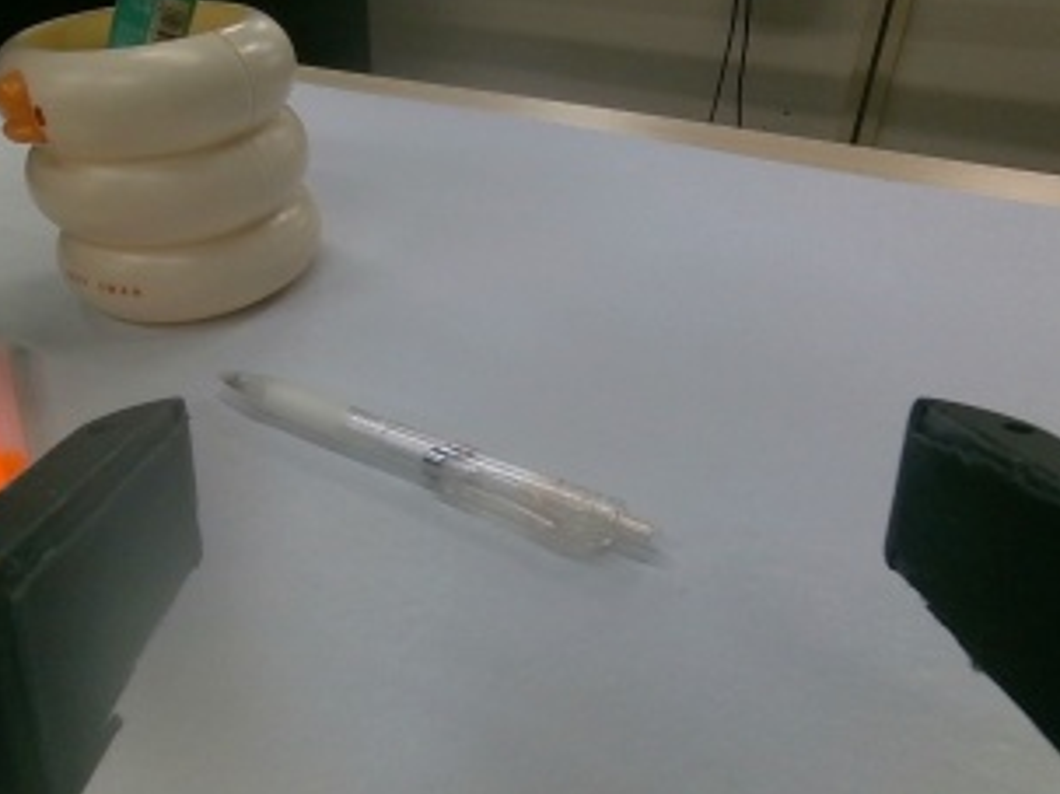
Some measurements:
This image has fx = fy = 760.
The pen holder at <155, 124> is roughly 9.5 cm across.
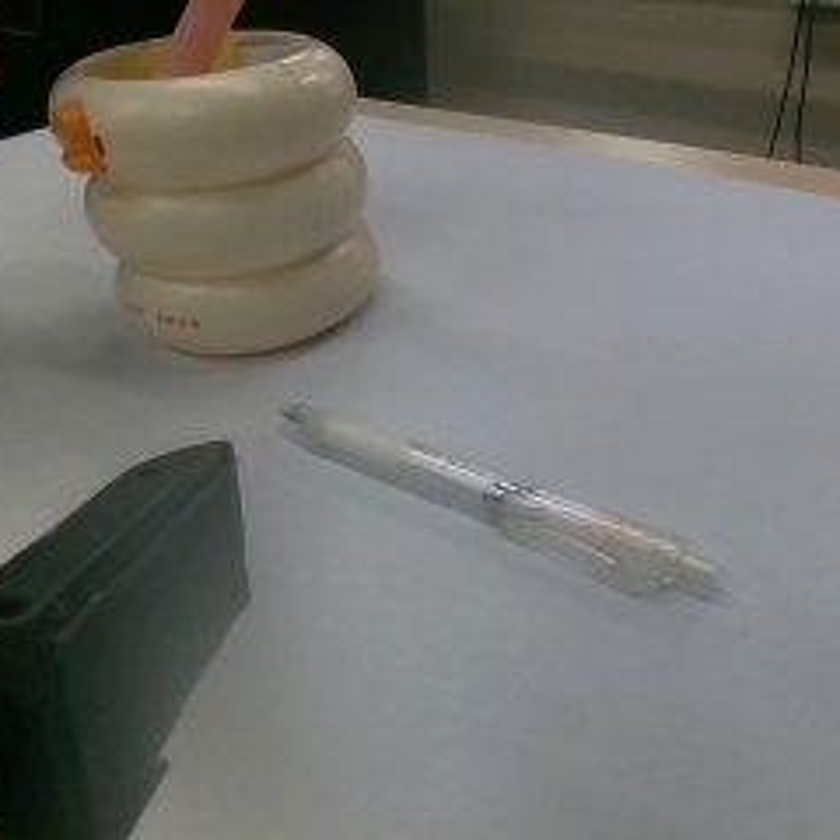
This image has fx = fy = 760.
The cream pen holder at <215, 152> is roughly 9.4 cm across.
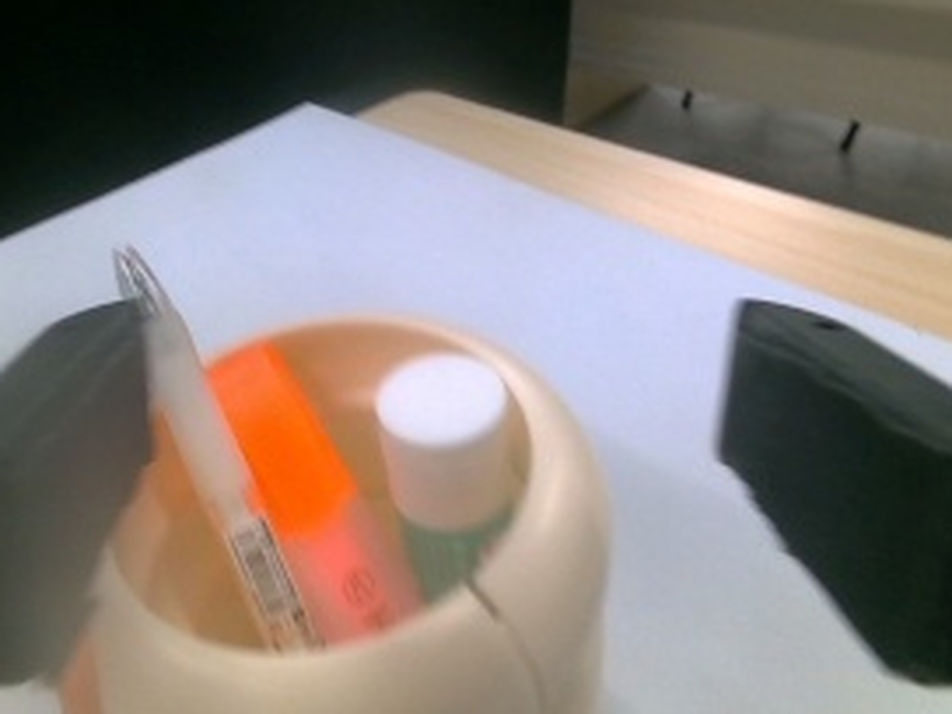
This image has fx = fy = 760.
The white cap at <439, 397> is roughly 2.3 cm across.
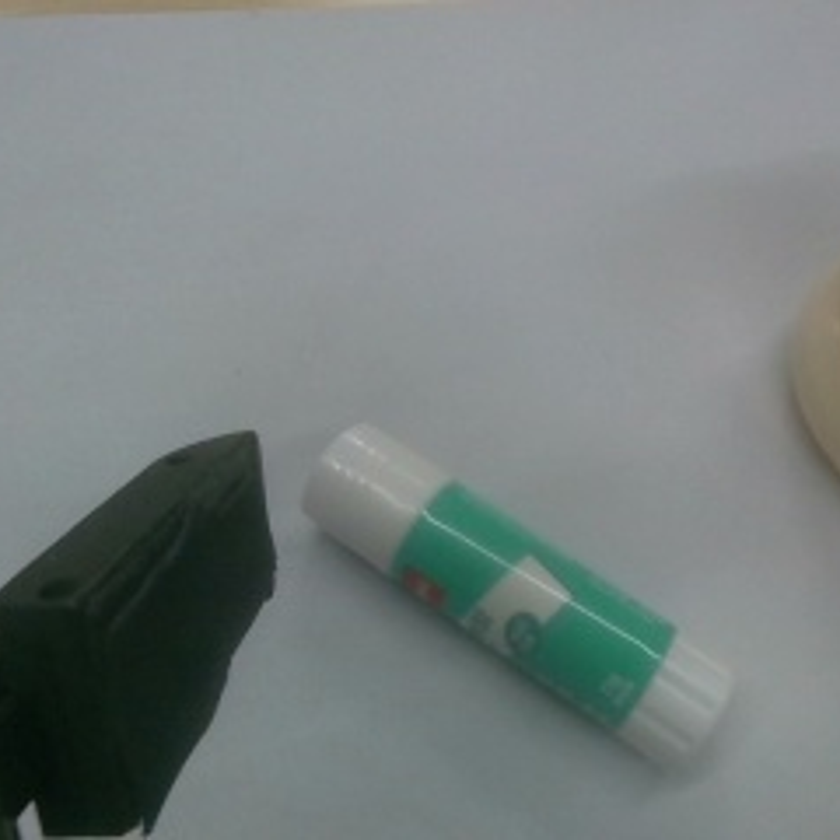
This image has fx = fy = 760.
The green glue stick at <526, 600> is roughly 2.3 cm across.
